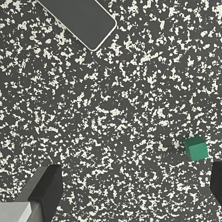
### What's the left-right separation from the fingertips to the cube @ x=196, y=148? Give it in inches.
5.5 inches right

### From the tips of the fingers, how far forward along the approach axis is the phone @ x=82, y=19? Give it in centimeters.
26.7 centimeters

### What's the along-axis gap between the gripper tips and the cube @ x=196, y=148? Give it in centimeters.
23.0 centimeters

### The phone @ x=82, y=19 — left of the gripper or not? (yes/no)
yes

